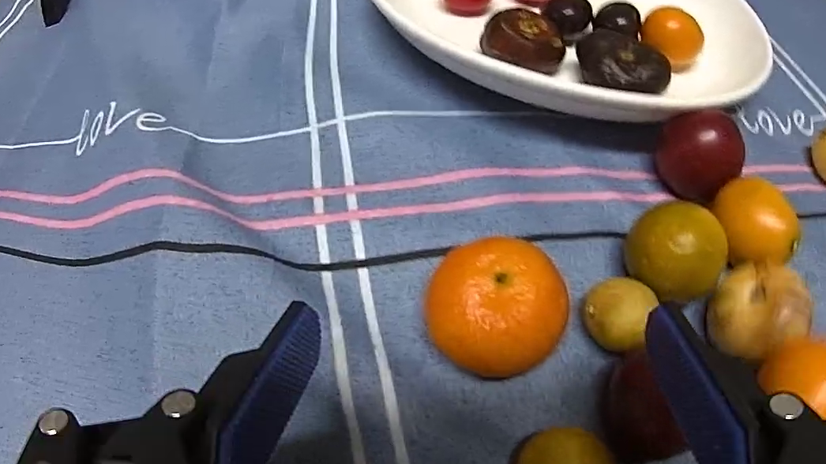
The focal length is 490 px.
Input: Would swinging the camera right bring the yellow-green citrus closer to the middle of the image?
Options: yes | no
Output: yes
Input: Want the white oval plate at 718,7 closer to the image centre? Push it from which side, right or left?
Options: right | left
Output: right
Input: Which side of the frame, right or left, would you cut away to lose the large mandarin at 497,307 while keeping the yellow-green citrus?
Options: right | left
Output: left
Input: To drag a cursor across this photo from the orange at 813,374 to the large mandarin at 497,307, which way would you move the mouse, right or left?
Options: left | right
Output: left
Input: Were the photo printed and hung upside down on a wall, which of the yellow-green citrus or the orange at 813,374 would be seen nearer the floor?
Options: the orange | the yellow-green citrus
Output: the yellow-green citrus
